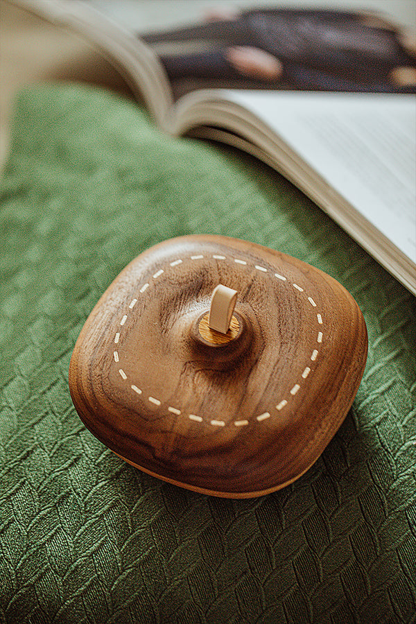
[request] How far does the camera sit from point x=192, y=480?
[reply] 28.6 centimetres
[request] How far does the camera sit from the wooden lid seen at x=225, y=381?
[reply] 29.1 centimetres
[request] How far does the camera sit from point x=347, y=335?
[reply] 30.4 centimetres
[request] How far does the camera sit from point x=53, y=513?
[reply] 32.3 centimetres
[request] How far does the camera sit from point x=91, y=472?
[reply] 33.0 centimetres
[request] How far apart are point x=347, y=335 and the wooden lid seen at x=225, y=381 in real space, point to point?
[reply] 5.6 centimetres
